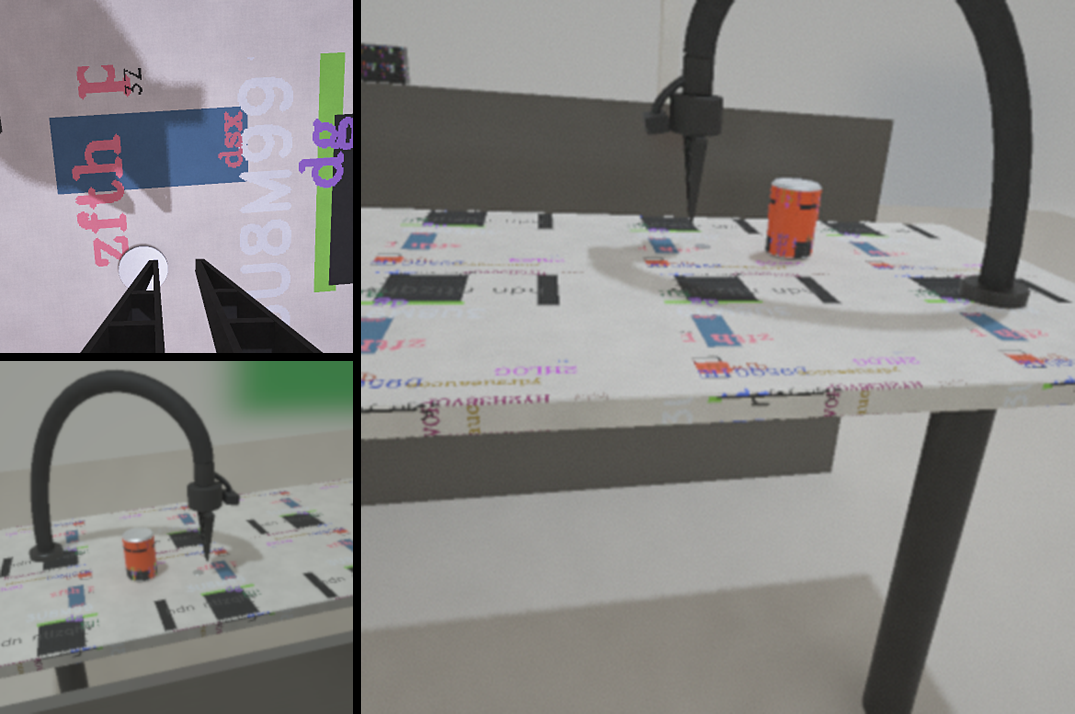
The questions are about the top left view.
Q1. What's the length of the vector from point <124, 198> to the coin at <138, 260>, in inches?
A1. 1.3 inches

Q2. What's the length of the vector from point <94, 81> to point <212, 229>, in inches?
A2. 3.7 inches

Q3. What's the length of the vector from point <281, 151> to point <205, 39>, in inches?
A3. 2.6 inches

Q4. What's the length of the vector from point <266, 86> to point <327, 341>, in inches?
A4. 5.7 inches

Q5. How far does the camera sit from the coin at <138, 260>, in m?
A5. 0.173 meters

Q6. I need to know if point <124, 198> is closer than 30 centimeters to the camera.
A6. yes

